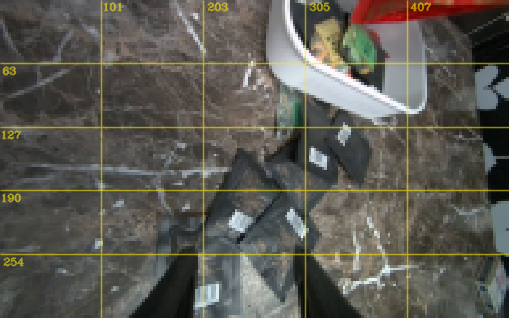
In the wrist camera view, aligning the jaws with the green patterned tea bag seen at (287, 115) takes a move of 46 millimetres right and 28 millimetres up.
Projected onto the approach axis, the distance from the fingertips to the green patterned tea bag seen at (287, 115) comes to 161 millimetres.
